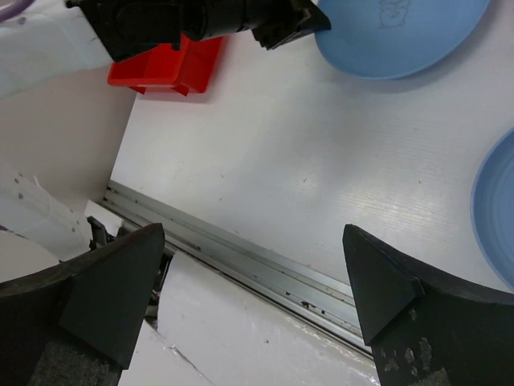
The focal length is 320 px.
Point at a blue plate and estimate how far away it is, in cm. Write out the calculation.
Location: (379, 39)
Endpoints: (316, 39), (464, 39)
Size in the image = 464 - 316 = 148 px
Real size ≈ 17.6 cm
Depth = focal length · real size / size in the image = 320 · 17.6 / 148 = 38.1 cm
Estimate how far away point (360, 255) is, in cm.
12.4
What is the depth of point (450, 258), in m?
0.309
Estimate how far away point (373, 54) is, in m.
0.398
